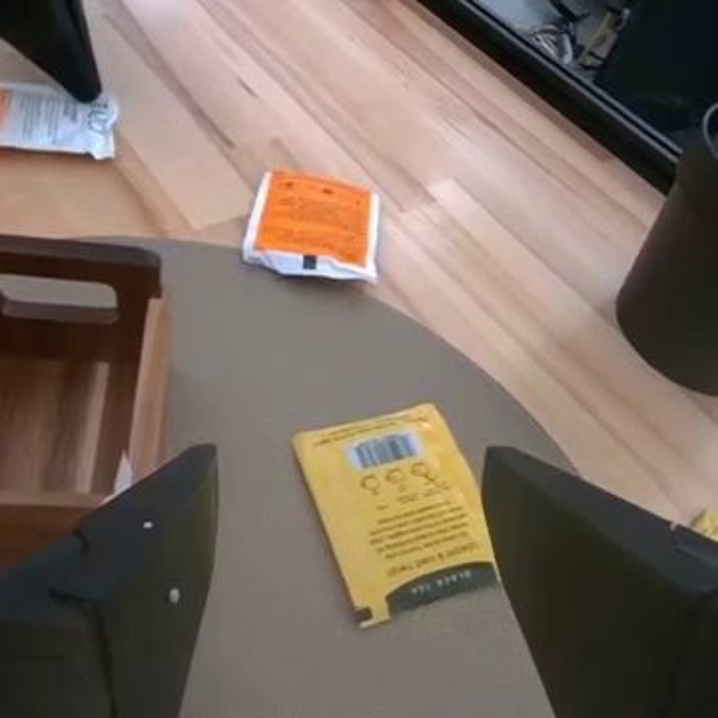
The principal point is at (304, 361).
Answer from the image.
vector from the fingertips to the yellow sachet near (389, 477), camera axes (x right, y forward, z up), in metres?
(0.024, 0.136, -0.025)
